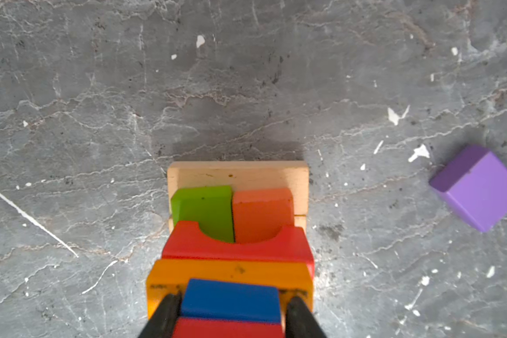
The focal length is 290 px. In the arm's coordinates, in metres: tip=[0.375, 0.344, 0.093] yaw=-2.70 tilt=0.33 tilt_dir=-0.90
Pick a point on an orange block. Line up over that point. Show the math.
Orange block: pixel (231, 271)
Where the gripper would land: (230, 308)
Gap right in the image ≈ -0.001 m
Gap up in the image ≈ 0.005 m
Image right, in the arm's axes = (cos(yaw), sin(yaw)) = (cos(-2.70), sin(-2.70)) = (-0.904, -0.427)
Image up, in the arm's axes = (-sin(yaw), cos(yaw)) = (0.427, -0.904)
Move = gap right × image right + gap up × image up = -0.001 × (-0.904, -0.427) + 0.005 × (0.427, -0.904) = (0.003, -0.004) m
New position = tip + move = (0.375, 0.344) + (0.003, -0.004) = (0.378, 0.340) m
Length of the move = √(0.003² + (-0.004)²) = 0.005 m
Lined up before moving (within 0.02 m)? 0.005 < 0.02, so yes
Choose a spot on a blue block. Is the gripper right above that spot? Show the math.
Blue block: pixel (231, 298)
Where the gripper would land: (230, 308)
Gap right in the image ≈ 0.001 m
Gap up in the image ≈ 0.006 m
Image right, in the arm's axes = (cos(yaw), sin(yaw)) = (cos(-2.70), sin(-2.70)) = (-0.904, -0.427)
Image up, in the arm's axes = (-sin(yaw), cos(yaw)) = (0.427, -0.904)
Move = gap right × image right + gap up × image up = 0.001 × (-0.904, -0.427) + 0.006 × (0.427, -0.904) = (0.002, -0.006) m
New position = tip + move = (0.375, 0.344) + (0.002, -0.006) = (0.377, 0.338) m
Length of the move = √(0.002² + (-0.006)²) = 0.006 m
Lined up (within 0.02 m)? 0.006 < 0.02, so yes
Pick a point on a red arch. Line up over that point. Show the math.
Red arch: pixel (236, 246)
Where the gripper would land: (230, 308)
Gap right in the image ≈ 0.000 m
Gap up in the image ≈ 0.005 m
Image right, in the arm's axes = (cos(yaw), sin(yaw)) = (cos(-2.70), sin(-2.70)) = (-0.904, -0.427)
Image up, in the arm's axes = (-sin(yaw), cos(yaw)) = (0.427, -0.904)
Move = gap right × image right + gap up × image up = 0.000 × (-0.904, -0.427) + 0.005 × (0.427, -0.904) = (0.002, -0.005) m
New position = tip + move = (0.375, 0.344) + (0.002, -0.005) = (0.377, 0.339) m
Length of the move = √(0.002² + (-0.005)²) = 0.005 m
Lined up before moving (within 0.02 m)? 0.005 < 0.02, so yes
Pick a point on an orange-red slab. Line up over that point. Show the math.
Orange-red slab: pixel (260, 211)
Where the gripper would land: (230, 308)
Gap right in the image ≈ 0.011 m
Gap up in the image ≈ 0.011 m
Image right, in the arm's axes = (cos(yaw), sin(yaw)) = (cos(-2.70), sin(-2.70)) = (-0.904, -0.427)
Image up, in the arm's axes = (-sin(yaw), cos(yaw)) = (0.427, -0.904)
Move = gap right × image right + gap up × image up = 0.011 × (-0.904, -0.427) + 0.011 × (0.427, -0.904) = (-0.005, -0.015) m
New position = tip + move = (0.375, 0.344) + (-0.005, -0.015) = (0.370, 0.329) m
Length of the move = √((-0.005)² + (-0.015)²) = 0.016 m
Lined up before moving (within 0.02 m)? 0.016 < 0.02, so yes
